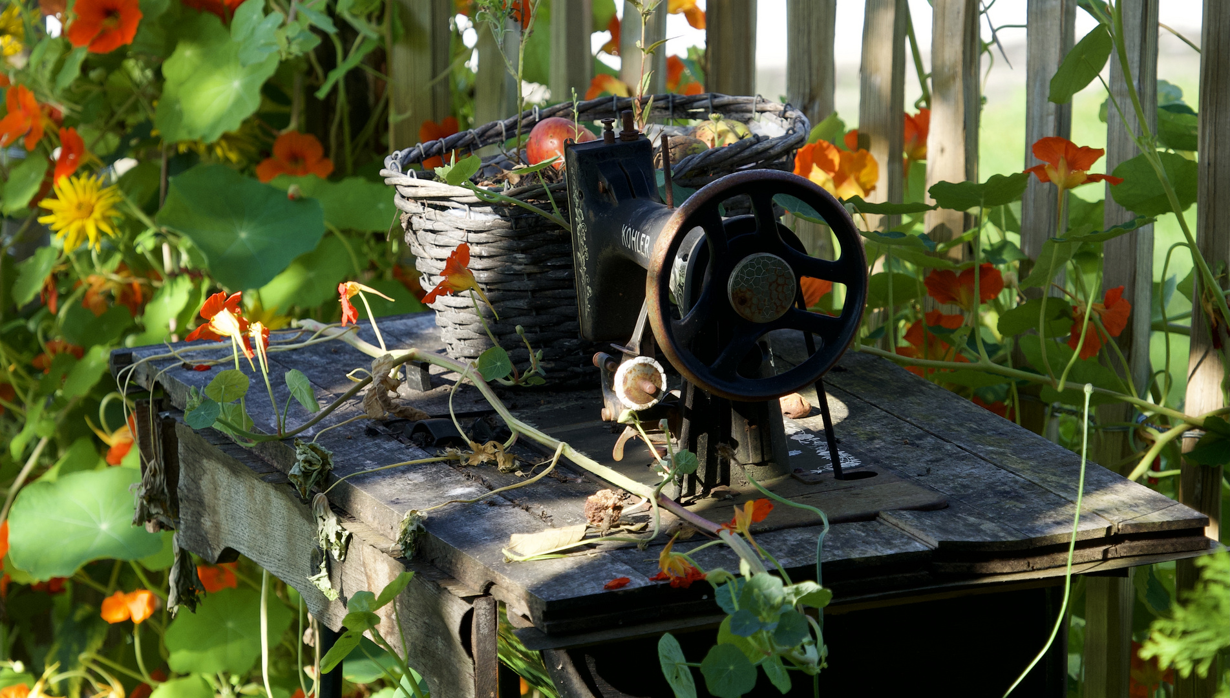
Q1. length the woven basket rim please
I need it in mm. Roughly is fine.
A1. 354 mm

Q2. Say the depth of the sewing machine hand wheel. I need it in mm. Roughly is fine.
A2. 968 mm

Q3. What's the distance to the woven basket rim from the camera position in mm? Roughly is fine.
A3. 1466 mm

